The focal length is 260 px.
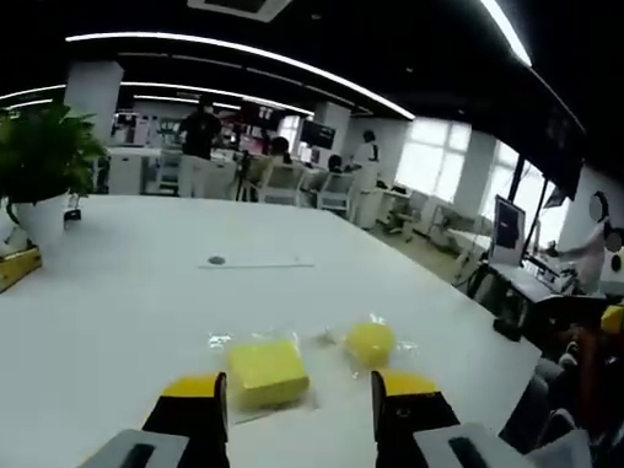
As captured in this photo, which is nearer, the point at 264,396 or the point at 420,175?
the point at 264,396

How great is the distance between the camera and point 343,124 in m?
6.550

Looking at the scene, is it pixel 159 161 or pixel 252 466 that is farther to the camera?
pixel 159 161

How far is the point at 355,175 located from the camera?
350.3 centimetres

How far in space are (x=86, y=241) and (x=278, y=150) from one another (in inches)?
95.45

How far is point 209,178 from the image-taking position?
2.813 meters

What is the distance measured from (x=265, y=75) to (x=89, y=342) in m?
6.116

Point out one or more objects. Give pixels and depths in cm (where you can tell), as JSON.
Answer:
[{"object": "small dark disc", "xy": [219, 259], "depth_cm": 56.9}, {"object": "potted plant", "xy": [37, 161]}, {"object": "square block", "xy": [268, 370], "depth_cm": 26.1}, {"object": "white table", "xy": [87, 327], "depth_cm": 25.2}, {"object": "round block", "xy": [370, 342], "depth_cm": 35.9}]

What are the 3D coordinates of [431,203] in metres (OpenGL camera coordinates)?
(2.350, 0.631, -4.713)

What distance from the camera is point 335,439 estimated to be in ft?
0.731

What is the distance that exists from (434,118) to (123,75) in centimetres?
695.6

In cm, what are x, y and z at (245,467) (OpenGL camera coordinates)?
(-6.2, -22.2, -16.7)

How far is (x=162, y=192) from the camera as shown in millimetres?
2719

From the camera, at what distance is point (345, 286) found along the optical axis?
1.954ft

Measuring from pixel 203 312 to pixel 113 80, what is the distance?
5.815 metres

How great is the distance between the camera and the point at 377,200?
427.8 cm

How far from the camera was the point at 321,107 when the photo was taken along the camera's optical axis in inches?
251.16

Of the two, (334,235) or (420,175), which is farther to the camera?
(420,175)
